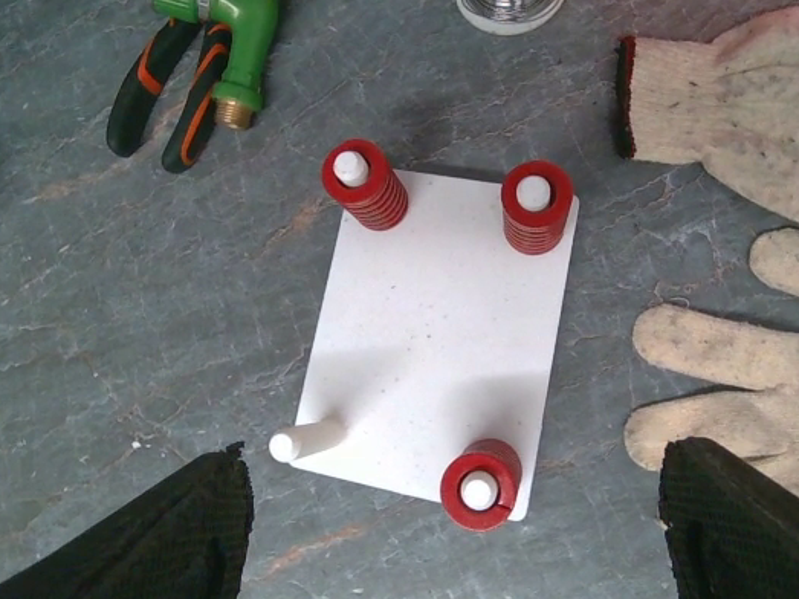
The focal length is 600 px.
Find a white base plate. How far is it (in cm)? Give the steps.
Location: (433, 355)
Endpoints: (406, 494), (465, 180)
Size in the image = sqrt((465 - 406)**2 + (494 - 180)**2) = 319 px
Real size ~ 15.8 cm
Distance = focal length * real size / size in the image = 600 * 15.8 / 319 = 29.7 cm
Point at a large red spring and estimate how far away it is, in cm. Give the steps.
Location: (362, 182)
Endpoints: (345, 207), (388, 164)
Size in the image = sqrt((388 - 345)**2 + (207 - 164)**2) = 61 px
Real size ~ 2.7 cm
Distance = focal length * real size / size in the image = 600 * 2.7 / 61 = 26.6 cm
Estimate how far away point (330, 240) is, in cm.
32.8
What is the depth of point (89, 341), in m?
0.339
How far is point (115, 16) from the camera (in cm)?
37.5
